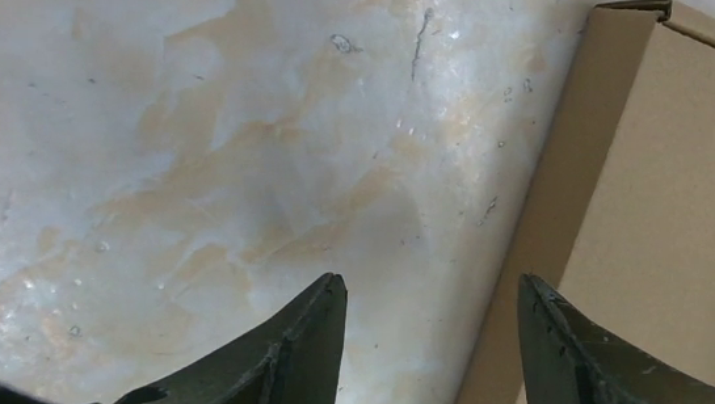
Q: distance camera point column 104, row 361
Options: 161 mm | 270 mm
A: 161 mm
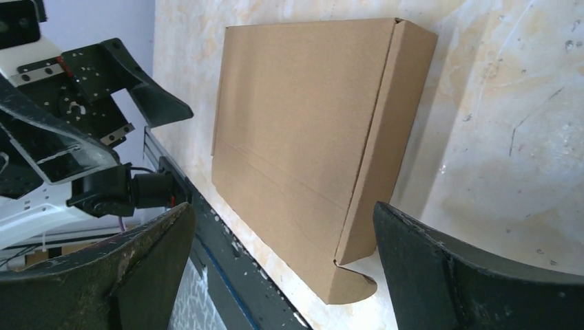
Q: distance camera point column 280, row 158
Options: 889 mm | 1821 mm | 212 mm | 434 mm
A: 212 mm
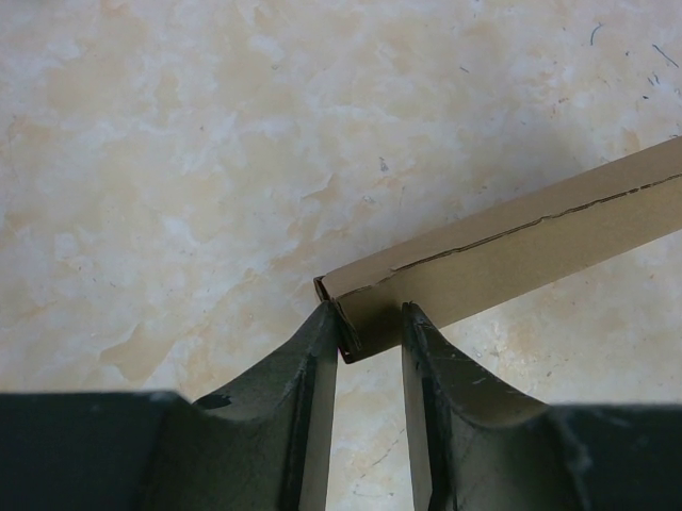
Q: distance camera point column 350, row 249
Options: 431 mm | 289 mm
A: 289 mm
